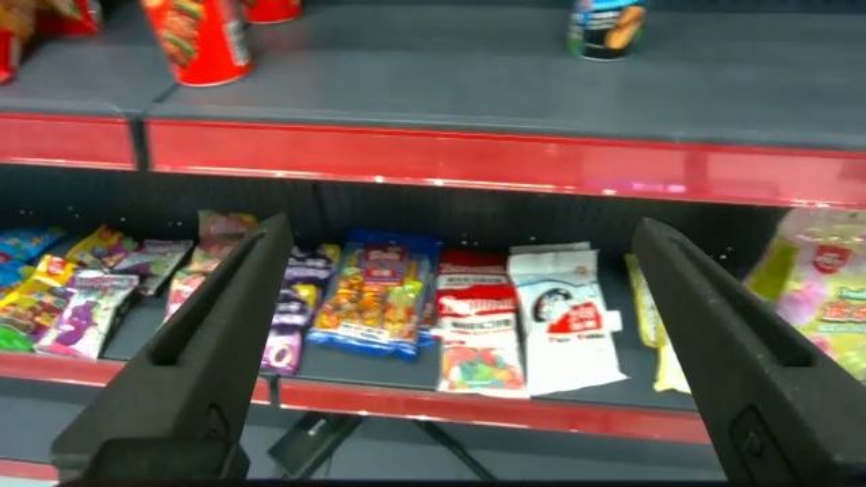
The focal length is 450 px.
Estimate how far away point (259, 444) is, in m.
0.93
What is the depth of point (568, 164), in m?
0.32
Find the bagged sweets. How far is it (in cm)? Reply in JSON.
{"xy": [528, 332], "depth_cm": 65.5}
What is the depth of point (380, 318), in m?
0.67
